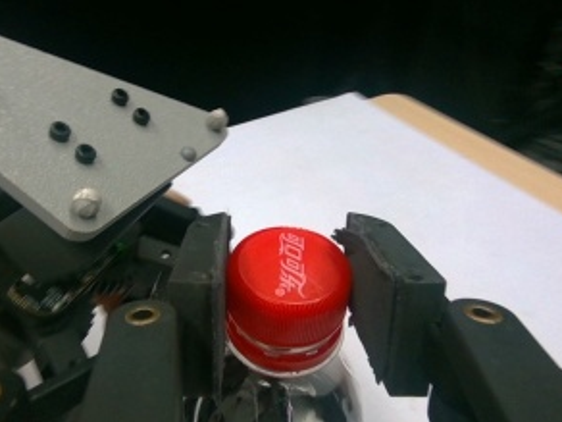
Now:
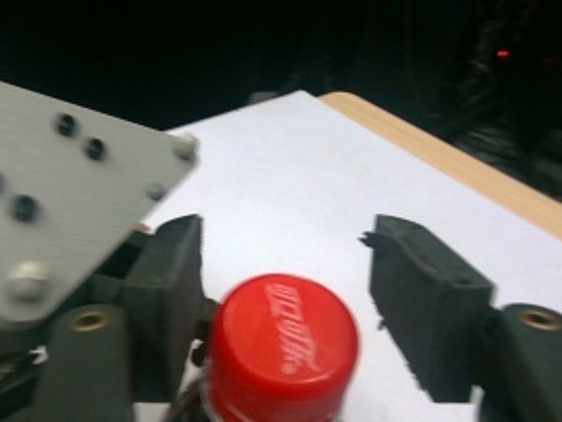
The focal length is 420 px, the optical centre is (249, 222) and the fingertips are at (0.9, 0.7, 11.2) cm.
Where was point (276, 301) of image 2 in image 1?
[284, 245]
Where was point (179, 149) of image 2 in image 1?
[212, 123]
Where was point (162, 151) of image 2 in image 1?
[197, 123]
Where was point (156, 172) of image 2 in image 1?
[191, 139]
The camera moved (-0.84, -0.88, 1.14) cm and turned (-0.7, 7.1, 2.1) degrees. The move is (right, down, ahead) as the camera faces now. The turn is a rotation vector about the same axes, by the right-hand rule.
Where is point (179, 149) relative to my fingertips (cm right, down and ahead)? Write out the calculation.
Same point in image 1: (212, 123)
Lens distortion: small
Without the rotation = (212, 123) rotated by (0.7, -7.1, -2.1) degrees = (155, 118)
Disparity in y = 118 - 149 = -31 px
Pixels from centre = 118 - 222 = -104 px
Depth = (focal length * move down - pixels from centre * move ahead) / disparity = (420 * (-0.88) - (-104) * 1.14) / (-31) = (-369.6 - (-118.56)) / (-31) = -251.04 / (-31) = 8.1 cm
Right of the camera = (x - centre x) * depth / focal length = (179 - 249) * 8.1 / 420 = -1.4 cm
Down from the camera = (y - centre y) * depth / focal length = (149 - 222) * 8.1 / 420 = -1.4 cm
From the fingertips = (right, down, depth) - fingertips = (-1.4, -1.4, 8.1) - (0.9, 0.7, 11.2) = (-2.3, -2.1, -3.1) cm
If I closed now, would that point be between the fingertips? no
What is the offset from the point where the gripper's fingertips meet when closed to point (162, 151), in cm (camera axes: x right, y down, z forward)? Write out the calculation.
Same point in image 1: (197, 123)
Lens distortion: small
Without the rotation = (197, 123) rotated by (0.7, -7.1, -2.1) degrees = (139, 118)
Disparity in y = 118 - 151 = -33 px
Pixels from centre = 118 - 222 = -104 px
Depth = (focal length * move down - pixels from centre * move ahead) / disparity = (420 * (-0.88) - (-104) * 1.14) / (-33) = (-369.6 - (-118.56)) / (-33) = -251.04 / (-33) = 7.6 cm
Right of the camera = (x - centre x) * depth / focal length = (162 - 249) * 7.6 / 420 = -1.6 cm
Down from the camera = (y - centre y) * depth / focal length = (151 - 222) * 7.6 / 420 = -1.3 cm
From the fingertips = (right, down, depth) - fingertips = (-1.6, -1.3, 7.6) - (0.9, 0.7, 11.2) = (-2.5, -2.0, -3.6) cm
If I closed now, would that point be between the fingertips? no
